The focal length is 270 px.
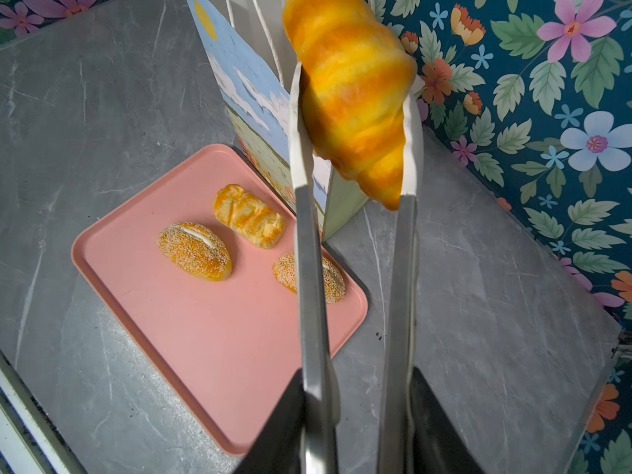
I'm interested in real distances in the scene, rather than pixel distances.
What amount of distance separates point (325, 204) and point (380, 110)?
19.5cm

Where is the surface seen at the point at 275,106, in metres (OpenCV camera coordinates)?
(-0.034, -0.110, 0.244)

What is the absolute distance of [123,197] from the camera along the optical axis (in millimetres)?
479

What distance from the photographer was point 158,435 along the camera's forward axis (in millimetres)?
394

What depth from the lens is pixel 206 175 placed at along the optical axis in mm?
486

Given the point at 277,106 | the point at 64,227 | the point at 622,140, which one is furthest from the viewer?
the point at 64,227

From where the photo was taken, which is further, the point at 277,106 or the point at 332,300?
the point at 332,300

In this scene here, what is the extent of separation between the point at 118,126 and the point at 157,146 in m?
0.073

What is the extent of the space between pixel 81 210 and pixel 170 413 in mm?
317

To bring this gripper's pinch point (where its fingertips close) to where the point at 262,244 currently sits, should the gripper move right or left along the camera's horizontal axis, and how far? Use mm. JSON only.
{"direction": "left", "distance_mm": 89}

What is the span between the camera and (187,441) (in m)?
0.391

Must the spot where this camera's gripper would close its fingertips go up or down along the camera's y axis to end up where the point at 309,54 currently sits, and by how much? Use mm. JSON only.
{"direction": "up", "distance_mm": 120}

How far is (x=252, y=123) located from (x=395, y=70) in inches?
10.77

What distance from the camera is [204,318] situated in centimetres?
42.8

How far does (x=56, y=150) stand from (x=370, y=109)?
59.2cm

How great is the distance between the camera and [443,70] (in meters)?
0.442

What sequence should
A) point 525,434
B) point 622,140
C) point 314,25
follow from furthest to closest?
point 525,434 > point 622,140 > point 314,25

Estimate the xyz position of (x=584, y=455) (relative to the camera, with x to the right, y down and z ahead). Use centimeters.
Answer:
(46.8, 36.1, 41.0)

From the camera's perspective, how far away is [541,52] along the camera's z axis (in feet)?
1.024

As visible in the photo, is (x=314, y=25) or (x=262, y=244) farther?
(x=262, y=244)

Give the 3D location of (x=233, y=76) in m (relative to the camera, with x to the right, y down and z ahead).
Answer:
(-0.083, -0.156, 0.286)

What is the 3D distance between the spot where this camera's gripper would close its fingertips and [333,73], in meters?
0.110

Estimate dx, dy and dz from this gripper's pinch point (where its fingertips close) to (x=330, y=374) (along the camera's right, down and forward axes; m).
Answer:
(-0.009, -0.013, -0.022)

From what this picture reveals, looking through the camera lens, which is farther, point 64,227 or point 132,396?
point 64,227

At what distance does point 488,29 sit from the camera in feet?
1.143

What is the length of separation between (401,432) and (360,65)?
0.379 feet

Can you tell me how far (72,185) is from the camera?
0.482 meters
